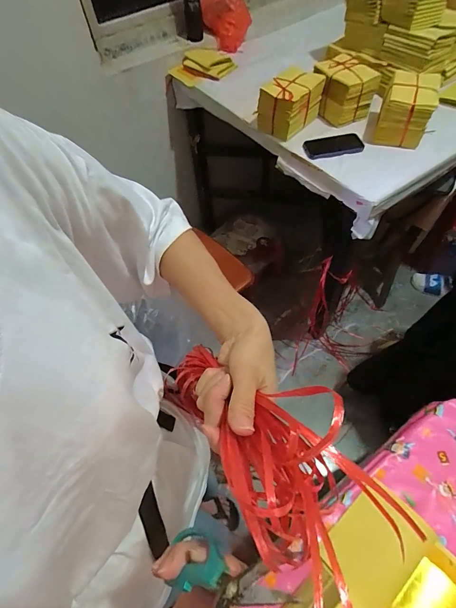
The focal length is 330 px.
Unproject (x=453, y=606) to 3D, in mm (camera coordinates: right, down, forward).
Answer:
(326, 438, 477)

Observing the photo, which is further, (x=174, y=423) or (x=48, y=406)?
(x=174, y=423)

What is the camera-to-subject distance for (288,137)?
95.7cm

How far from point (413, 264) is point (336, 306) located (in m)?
0.603

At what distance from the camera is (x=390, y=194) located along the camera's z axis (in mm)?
818

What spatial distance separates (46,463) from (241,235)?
57.53 inches

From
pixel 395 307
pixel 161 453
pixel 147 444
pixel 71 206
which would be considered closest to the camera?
pixel 71 206

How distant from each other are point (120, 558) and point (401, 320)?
58.68 inches

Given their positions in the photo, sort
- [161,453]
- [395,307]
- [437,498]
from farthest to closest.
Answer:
[395,307], [437,498], [161,453]

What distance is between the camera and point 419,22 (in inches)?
36.91

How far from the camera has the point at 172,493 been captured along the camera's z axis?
433 millimetres

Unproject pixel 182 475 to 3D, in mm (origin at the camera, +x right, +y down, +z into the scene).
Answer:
(-62, 235, 452)

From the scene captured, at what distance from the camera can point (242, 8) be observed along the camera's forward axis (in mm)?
1280

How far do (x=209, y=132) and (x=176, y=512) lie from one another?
143.5cm

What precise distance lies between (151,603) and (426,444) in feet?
1.744

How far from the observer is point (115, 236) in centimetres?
34.5

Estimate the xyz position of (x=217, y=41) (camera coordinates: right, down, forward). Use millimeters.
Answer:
(-43, -1044, 1313)

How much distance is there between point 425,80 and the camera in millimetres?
849

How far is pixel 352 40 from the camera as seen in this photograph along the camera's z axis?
1.112m

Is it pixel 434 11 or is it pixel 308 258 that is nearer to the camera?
pixel 434 11

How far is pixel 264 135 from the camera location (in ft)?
3.374

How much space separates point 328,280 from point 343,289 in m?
0.072

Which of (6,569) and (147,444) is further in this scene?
(147,444)
